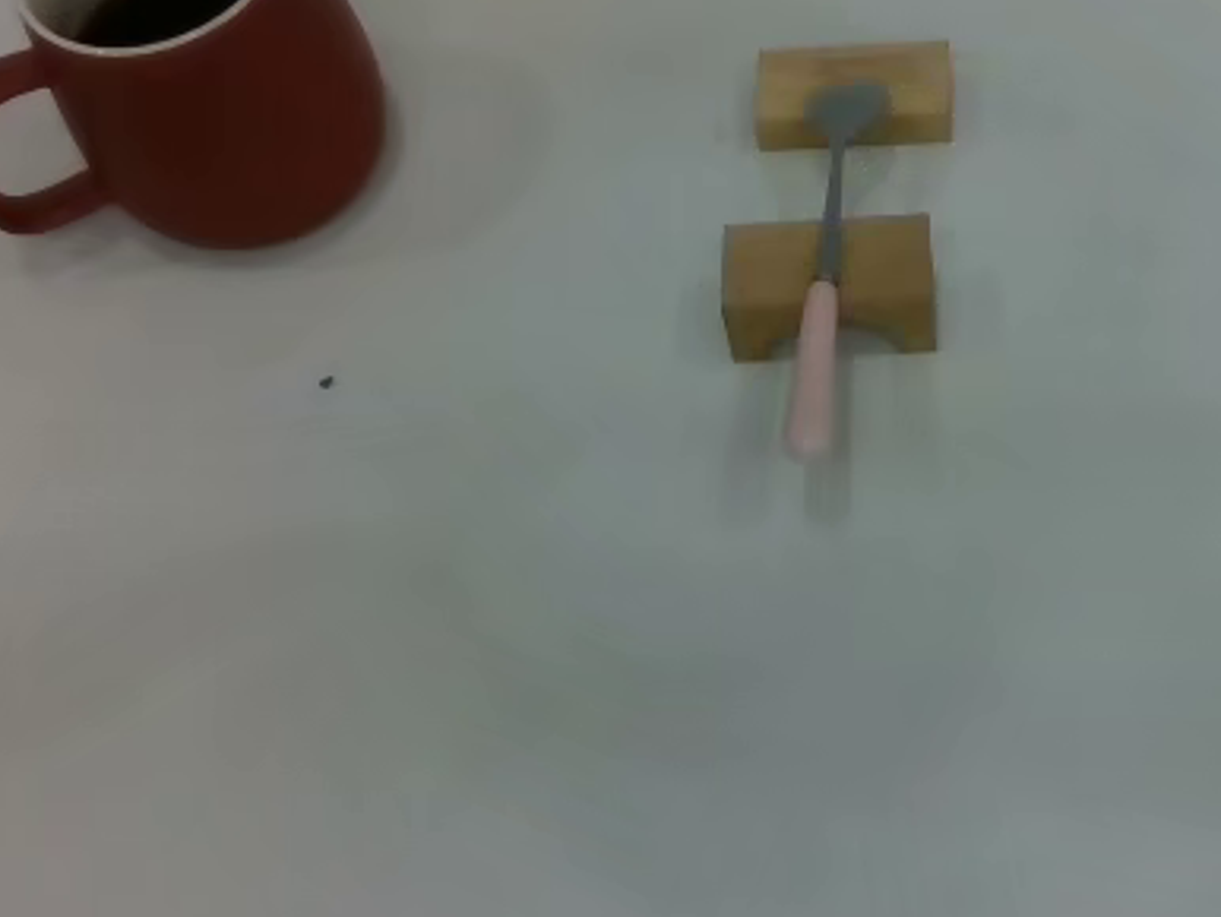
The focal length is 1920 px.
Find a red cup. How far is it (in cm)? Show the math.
Pixel: (191, 64)
Opposite edges: (25, 42), (382, 69)
Span in pixels = √((382 - 25)² + (69 - 42)²) = 358 px
Actual span ≈ 10.5 cm
Distance = focal length · actual span / span in pixels = 1920 · 10.5 / 358 = 56.3 cm
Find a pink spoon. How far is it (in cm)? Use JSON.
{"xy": [820, 320], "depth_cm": 54.8}
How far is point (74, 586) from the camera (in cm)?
54.8
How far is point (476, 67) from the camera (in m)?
0.636
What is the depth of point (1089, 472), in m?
0.545
